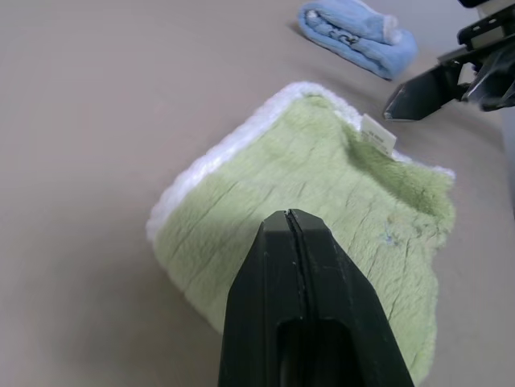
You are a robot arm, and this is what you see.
- Give the true size of the white label along its longest axis. Report lengths in centimeters. A rough figure will do.
- 2 cm.
- Now find how far the white label seen at x=374, y=133 is from the towel seen at x=299, y=155. Report lengths in centimeters. A rough figure will do.
- 5 cm.
